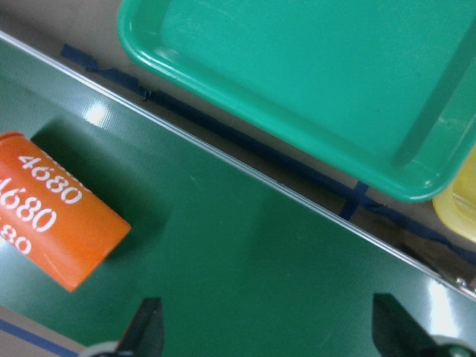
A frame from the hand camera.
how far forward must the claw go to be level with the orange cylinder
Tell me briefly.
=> Around 1.8 centimeters to go.
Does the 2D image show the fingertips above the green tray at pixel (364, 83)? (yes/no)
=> No.
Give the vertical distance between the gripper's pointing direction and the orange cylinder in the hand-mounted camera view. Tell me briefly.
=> You need 3.2 centimeters up.
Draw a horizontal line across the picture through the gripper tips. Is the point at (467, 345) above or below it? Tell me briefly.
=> In the picture, the point at (467, 345) is below the gripper tips.
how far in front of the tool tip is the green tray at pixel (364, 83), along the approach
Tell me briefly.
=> 10.4 centimeters more.
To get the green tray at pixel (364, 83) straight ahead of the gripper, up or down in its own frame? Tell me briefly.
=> Shift up.
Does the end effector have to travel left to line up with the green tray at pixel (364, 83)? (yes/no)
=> no
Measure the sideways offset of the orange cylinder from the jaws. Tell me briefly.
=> For the orange cylinder: 10.2 centimeters left.
